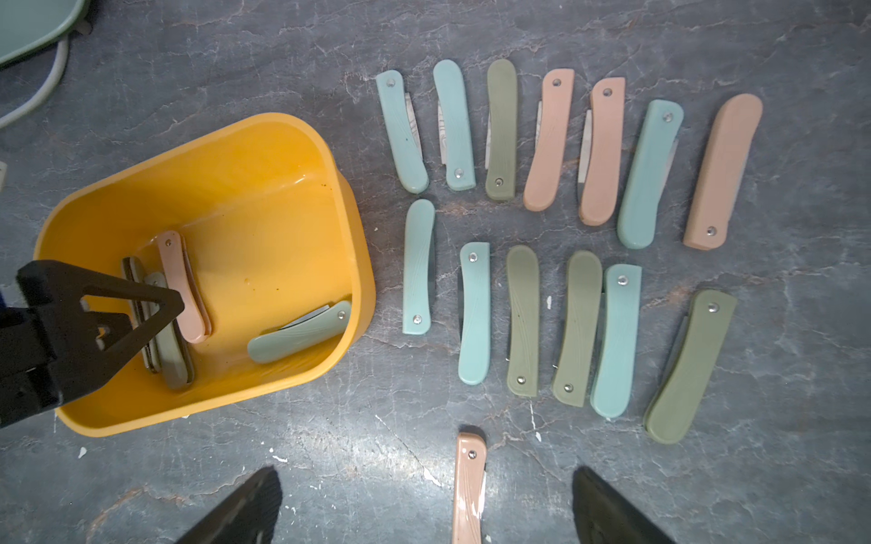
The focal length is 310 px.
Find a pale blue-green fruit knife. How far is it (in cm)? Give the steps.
Pixel: (658, 142)
Edges: (630, 248), (667, 101)
Size in pixels = √((667 − 630)² + (248 − 101)²) = 152 px
Real size ≈ 10.1 cm
Distance = focal length × real size ÷ size in pixels = 310 × 10.1 ÷ 152 = 20.6 cm
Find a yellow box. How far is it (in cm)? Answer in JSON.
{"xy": [252, 191], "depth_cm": 26.9}
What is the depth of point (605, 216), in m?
0.21
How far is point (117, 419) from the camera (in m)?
0.22
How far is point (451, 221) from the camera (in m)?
0.24
